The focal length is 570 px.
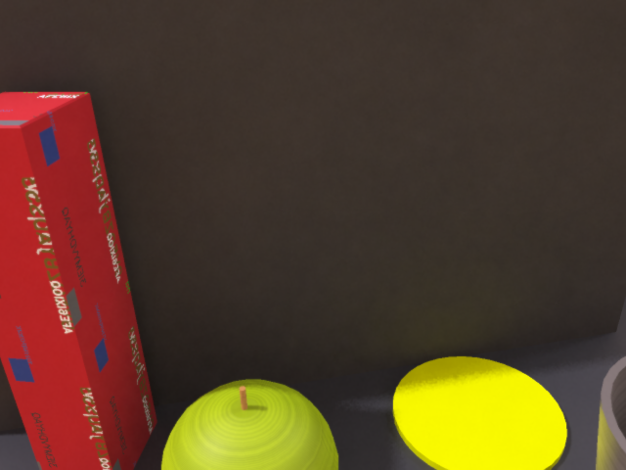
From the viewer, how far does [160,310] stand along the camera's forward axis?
299mm

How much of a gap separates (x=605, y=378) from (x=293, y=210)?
156 mm

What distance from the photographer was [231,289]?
302 mm

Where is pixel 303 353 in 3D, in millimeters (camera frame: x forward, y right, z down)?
(332, -5, 69)

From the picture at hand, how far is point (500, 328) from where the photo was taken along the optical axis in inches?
13.96

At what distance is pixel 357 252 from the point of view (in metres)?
0.308

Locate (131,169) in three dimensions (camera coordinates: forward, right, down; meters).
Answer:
(0.263, -0.084, -0.030)

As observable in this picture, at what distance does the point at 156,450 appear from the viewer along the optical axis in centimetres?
29.8

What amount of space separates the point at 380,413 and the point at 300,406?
0.315 feet

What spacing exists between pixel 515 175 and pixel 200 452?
211mm

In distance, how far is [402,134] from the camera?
0.283 meters

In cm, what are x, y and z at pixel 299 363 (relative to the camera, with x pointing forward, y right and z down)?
(33.5, -0.8, 7.6)

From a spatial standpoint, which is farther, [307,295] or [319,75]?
[307,295]

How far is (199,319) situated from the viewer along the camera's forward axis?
30.7 centimetres

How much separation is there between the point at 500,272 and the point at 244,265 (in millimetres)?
151

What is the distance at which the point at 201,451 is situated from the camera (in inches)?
8.51

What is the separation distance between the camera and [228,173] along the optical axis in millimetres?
273

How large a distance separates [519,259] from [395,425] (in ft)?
0.391

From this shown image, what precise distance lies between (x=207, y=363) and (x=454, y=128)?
18.5cm
